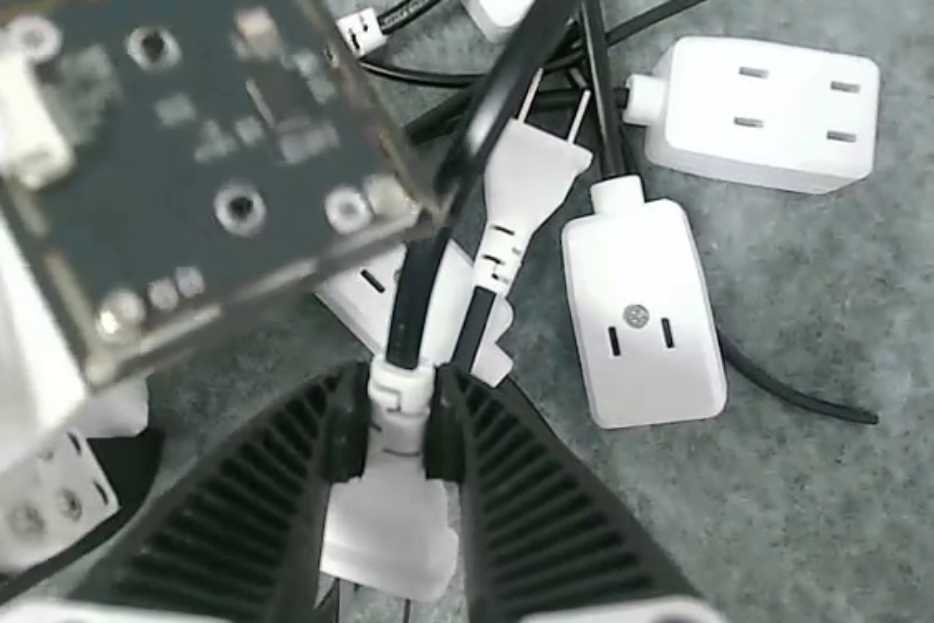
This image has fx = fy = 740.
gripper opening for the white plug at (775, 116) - 3.3 cm.
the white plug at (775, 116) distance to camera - 17.3 cm.
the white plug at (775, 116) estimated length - 5.6 cm.
